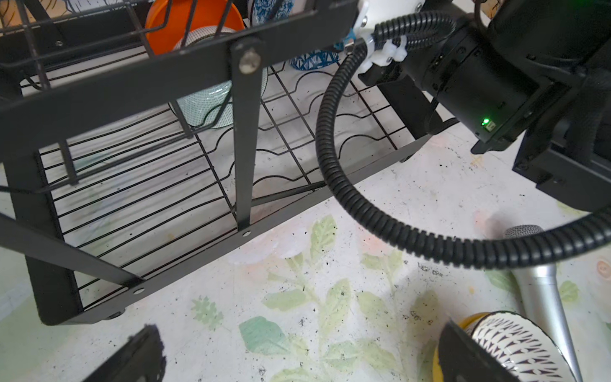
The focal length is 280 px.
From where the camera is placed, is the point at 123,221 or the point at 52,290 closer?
the point at 52,290

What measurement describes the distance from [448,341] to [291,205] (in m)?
0.187

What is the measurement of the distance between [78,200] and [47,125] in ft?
0.897

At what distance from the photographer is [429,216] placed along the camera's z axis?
0.365 m

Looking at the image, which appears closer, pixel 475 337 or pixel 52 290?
pixel 52 290

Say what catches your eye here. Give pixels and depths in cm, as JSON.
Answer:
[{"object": "table", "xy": [302, 265], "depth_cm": 31.5}]

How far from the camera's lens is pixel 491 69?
0.189 metres

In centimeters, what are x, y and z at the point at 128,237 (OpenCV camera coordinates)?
(-18.4, 4.5, 29.3)

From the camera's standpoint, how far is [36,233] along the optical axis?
4.40 inches

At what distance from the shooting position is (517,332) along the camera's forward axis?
26.9 cm

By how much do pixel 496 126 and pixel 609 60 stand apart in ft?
0.195

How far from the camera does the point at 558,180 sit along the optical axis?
182mm

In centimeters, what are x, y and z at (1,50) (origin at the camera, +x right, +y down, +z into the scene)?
(-31.1, -13.4, 27.8)

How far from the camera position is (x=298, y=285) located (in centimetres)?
30.8

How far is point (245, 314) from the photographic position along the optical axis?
0.289 metres

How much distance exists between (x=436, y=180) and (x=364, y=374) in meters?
0.240

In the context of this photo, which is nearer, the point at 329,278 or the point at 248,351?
the point at 248,351

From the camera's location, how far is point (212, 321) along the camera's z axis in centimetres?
28.2
